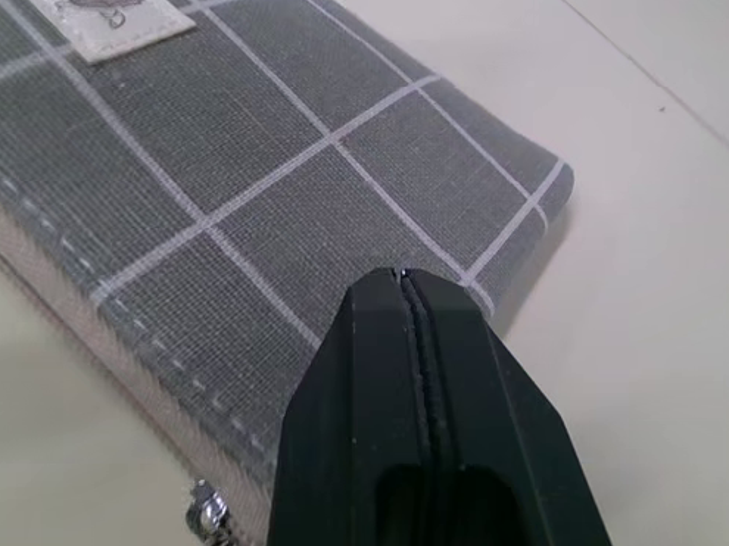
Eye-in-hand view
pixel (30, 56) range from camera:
0.10m
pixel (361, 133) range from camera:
0.13m
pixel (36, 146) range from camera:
0.10m
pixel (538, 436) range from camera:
0.06m
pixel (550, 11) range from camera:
0.27m
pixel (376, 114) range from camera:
0.13m
